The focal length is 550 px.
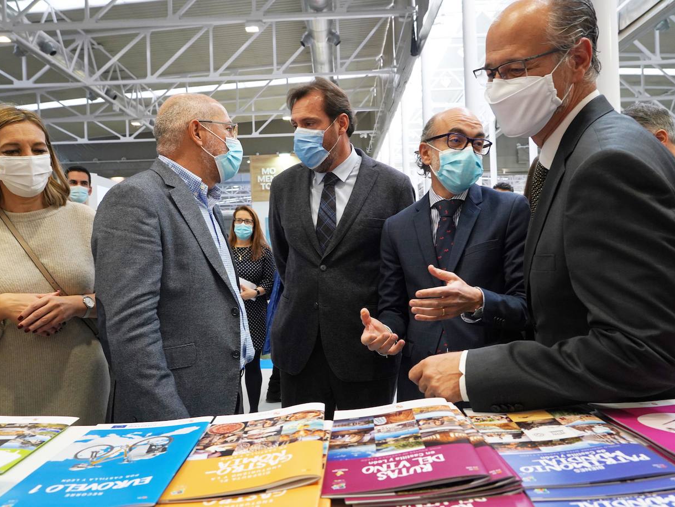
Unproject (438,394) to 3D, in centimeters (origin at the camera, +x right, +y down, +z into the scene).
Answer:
(22, 31, 119)

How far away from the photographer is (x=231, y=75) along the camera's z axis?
409 inches

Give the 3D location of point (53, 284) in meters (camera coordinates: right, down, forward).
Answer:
(-1.09, 0.12, 2.09)

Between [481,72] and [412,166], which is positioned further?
[412,166]

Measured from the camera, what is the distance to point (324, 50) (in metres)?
9.16

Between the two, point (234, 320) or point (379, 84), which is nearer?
point (234, 320)

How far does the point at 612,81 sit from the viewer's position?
2.62 meters

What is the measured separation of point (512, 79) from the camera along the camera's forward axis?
141 centimetres

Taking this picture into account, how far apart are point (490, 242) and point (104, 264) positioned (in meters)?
1.34

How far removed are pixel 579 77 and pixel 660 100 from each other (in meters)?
16.4

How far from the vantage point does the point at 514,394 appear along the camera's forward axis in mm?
1110

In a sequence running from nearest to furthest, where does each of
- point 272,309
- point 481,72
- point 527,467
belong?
1. point 527,467
2. point 481,72
3. point 272,309

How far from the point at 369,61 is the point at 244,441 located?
13414 mm

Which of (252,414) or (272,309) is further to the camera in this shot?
(272,309)

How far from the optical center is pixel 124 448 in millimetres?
1014

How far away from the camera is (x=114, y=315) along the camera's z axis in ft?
5.41

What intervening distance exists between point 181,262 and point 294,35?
34.0 feet

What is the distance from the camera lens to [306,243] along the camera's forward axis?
242 cm

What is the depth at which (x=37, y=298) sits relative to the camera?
193 centimetres

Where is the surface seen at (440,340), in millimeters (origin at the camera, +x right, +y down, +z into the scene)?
(391, 330, 2074)

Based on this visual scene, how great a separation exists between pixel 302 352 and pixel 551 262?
4.60 feet

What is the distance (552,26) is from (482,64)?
10.5 m

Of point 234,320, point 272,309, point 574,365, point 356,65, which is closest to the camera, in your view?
point 574,365
